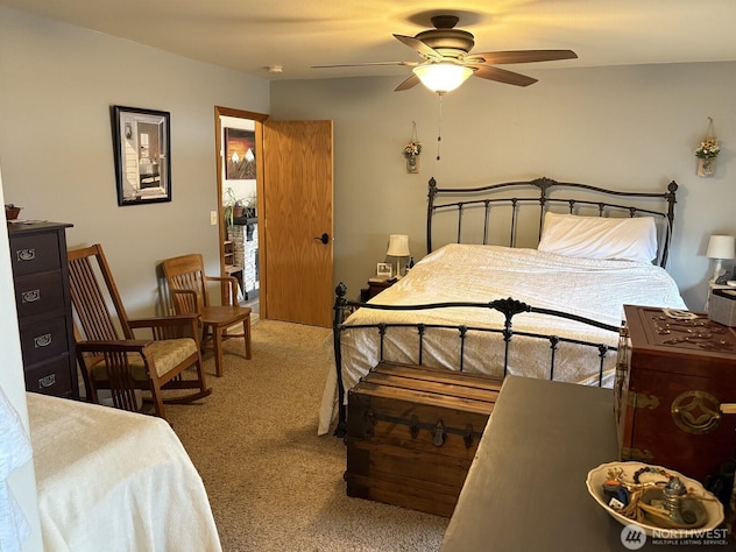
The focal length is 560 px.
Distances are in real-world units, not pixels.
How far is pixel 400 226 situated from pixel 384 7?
2565 mm

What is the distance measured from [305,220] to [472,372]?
9.42ft

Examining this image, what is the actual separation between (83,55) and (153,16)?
645 millimetres

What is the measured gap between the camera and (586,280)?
150 inches

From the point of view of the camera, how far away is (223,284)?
4.70 metres

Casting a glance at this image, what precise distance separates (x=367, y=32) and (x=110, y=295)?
229 centimetres

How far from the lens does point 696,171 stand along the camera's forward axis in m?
4.19

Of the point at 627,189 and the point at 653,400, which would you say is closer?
the point at 653,400

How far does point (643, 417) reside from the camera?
1070 mm

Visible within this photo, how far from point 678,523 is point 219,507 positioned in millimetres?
2121

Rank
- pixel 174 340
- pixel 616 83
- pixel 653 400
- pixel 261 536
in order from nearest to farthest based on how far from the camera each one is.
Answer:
pixel 653 400 → pixel 261 536 → pixel 174 340 → pixel 616 83

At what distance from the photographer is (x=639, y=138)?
4300mm

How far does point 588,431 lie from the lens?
4.23ft

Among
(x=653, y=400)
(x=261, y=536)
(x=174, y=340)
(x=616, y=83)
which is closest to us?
(x=653, y=400)

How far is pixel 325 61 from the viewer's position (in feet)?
13.9

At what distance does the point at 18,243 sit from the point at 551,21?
112 inches

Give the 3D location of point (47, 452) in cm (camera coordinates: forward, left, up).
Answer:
(144, 82, -45)

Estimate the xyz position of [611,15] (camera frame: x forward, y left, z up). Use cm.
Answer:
(283, -123, 131)

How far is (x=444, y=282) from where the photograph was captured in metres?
3.80

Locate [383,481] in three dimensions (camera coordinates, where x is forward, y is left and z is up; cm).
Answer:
(255, -7, -93)

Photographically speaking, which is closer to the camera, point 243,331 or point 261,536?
point 261,536

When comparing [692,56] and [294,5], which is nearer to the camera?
[294,5]

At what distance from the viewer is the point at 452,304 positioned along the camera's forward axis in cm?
279
